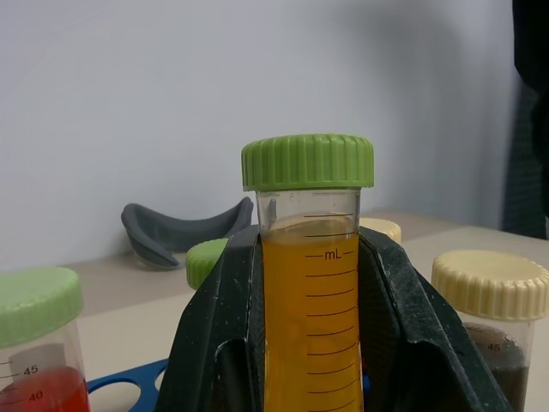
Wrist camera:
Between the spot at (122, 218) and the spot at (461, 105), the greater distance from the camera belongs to the spot at (461, 105).
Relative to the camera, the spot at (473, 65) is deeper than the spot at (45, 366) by 0.74 meters.
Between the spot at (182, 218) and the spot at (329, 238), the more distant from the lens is the spot at (182, 218).
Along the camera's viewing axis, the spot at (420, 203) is 0.85 meters out.
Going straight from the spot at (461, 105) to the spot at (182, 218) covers 0.74 meters.
